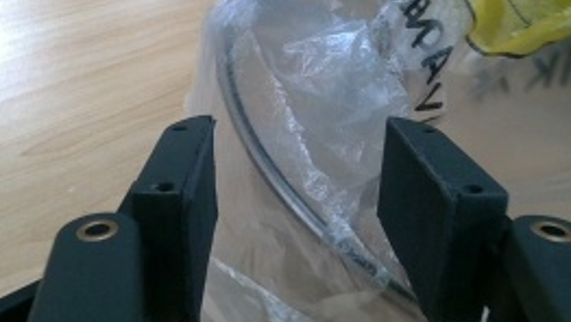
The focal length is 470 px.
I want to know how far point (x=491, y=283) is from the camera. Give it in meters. 0.082 m.
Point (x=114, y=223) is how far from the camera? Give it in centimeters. 7.5 cm.
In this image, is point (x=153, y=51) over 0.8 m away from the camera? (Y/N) N.
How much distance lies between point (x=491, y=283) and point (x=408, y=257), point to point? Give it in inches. 0.7 in.
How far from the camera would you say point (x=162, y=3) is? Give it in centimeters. 40.6 cm.
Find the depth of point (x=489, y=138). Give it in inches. 8.0 in.
